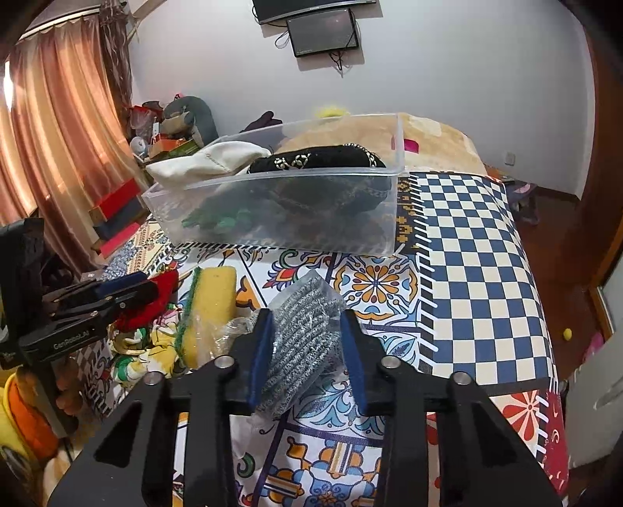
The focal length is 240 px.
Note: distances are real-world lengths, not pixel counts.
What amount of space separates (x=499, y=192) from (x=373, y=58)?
4.558ft

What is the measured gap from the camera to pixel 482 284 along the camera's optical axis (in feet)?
0.45

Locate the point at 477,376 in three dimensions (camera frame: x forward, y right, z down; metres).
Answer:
(0.097, 0.097, 0.066)

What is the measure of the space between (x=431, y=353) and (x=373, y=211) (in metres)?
0.10

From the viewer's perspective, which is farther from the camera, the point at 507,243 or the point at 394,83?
the point at 394,83

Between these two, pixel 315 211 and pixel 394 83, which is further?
pixel 394 83

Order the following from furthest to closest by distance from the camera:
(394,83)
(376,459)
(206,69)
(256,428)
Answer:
(206,69)
(394,83)
(256,428)
(376,459)

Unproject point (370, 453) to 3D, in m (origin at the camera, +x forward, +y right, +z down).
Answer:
(0.087, 0.032, 0.096)

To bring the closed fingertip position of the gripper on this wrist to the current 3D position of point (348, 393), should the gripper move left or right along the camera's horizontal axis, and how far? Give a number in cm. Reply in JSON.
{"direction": "right", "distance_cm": 2.3}

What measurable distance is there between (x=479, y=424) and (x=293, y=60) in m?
1.72

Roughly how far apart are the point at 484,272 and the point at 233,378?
175 mm

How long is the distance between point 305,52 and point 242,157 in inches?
55.16

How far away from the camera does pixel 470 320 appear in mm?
123

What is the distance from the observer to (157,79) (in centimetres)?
132.0

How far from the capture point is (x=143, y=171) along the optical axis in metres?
1.46

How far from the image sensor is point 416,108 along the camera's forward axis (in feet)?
3.83

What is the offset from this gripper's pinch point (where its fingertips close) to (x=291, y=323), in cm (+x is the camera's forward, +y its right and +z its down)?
(-1.0, -0.8, -0.4)

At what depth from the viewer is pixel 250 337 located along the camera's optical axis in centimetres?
9.0

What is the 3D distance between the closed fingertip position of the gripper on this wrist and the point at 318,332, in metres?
0.01

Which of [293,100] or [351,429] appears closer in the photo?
[351,429]

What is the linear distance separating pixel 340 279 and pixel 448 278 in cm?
8.0

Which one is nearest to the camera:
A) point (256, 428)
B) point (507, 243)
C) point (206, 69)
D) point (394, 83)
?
point (256, 428)

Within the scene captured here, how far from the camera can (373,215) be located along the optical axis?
0.15m

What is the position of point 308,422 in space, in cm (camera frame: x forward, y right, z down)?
(10.5, 0.2, 8.6)

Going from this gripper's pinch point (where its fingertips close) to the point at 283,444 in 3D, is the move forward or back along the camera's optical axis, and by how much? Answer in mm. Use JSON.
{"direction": "back", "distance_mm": 31}

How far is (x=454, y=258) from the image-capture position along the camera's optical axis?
15.9cm

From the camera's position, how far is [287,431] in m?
0.10
